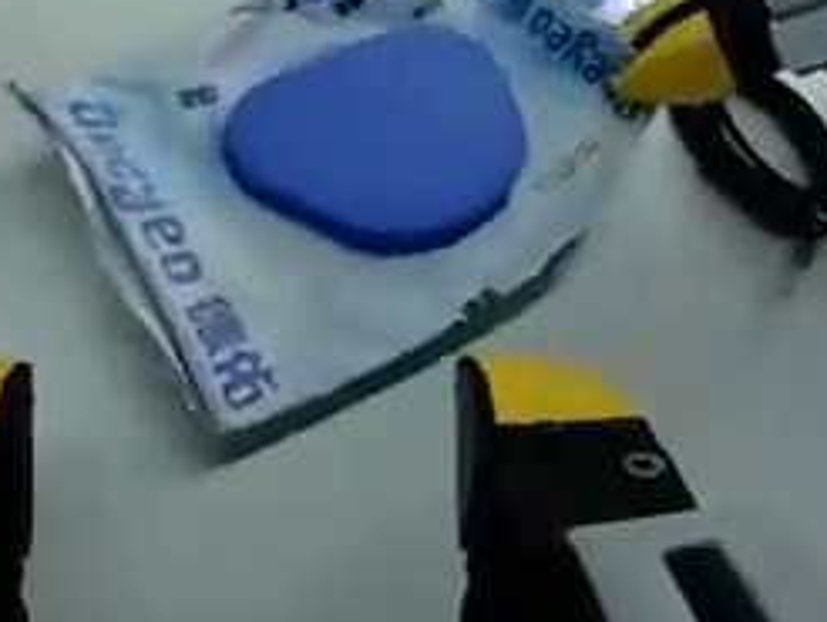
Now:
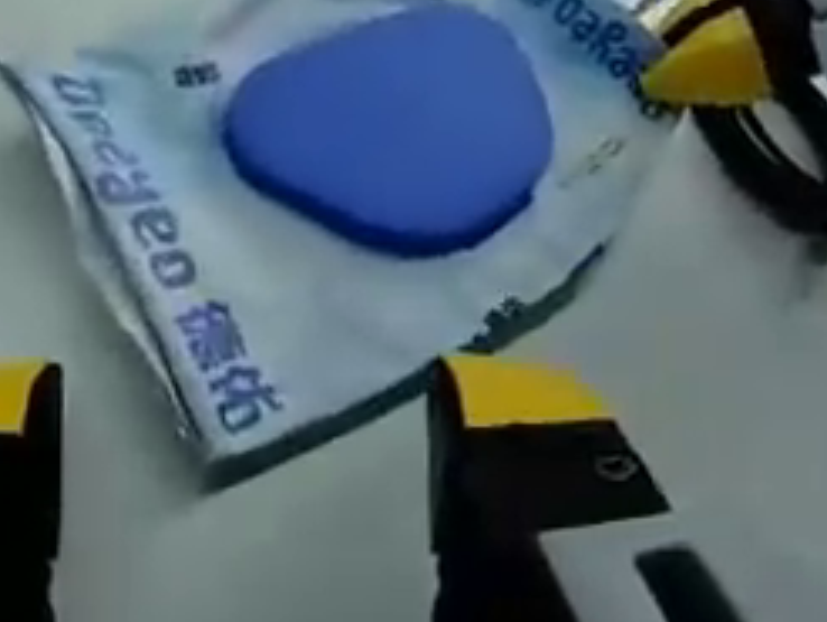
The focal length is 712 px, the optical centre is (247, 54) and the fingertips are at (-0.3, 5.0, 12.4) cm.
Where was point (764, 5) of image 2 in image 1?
[726, 6]
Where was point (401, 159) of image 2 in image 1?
[385, 167]
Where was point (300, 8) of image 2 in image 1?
[290, 33]
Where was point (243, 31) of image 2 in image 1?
[239, 56]
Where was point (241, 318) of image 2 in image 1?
[242, 309]
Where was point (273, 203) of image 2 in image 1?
[269, 210]
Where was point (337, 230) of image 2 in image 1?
[327, 232]
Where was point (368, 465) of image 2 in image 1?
[363, 441]
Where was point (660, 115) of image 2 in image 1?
[633, 116]
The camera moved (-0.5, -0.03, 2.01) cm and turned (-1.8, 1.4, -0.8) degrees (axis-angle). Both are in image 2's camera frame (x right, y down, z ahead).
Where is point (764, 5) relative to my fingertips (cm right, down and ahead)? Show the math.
In image 1: (726, 6)
Lens distortion: too large to triangulate
Depth ≈ 18.3 cm
Right of the camera ≈ 16.5 cm
Down from the camera ≈ -1.6 cm
From the fingertips = (right, down, depth) - fingertips = (16.5, -1.6, 18.3) - (-0.3, 5.0, 12.4) = (16.8, -6.6, 5.9) cm
Between the fingers? no
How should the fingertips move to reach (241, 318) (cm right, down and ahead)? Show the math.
In image 1: (242, 309)
Lens distortion: small
Corrected for the turn = (242, 309) rotated by (1.8, -1.4, 0.8) degrees = (221, 284)
Shift in y = 284 - 318 = -34 px
Pixels from centre = 284 - 54 = 230 px
Depth = (focal length * move down - pixels from centre * move ahead) / shift = (712 * (-0.03) - 230 * 2.01) / (-34) = (-21.36 - 462.3) / (-34) = -483.66 / (-34) = 14.2 cm
Right of the camera ≈ -0.1 cm
Down from the camera ≈ 5.5 cm
From the fingertips = (right, down, depth) - fingertips = (-0.1, 5.5, 14.2) - (-0.3, 5.0, 12.4) = (0.2, 0.5, 1.8) cm
Between the fingers? no
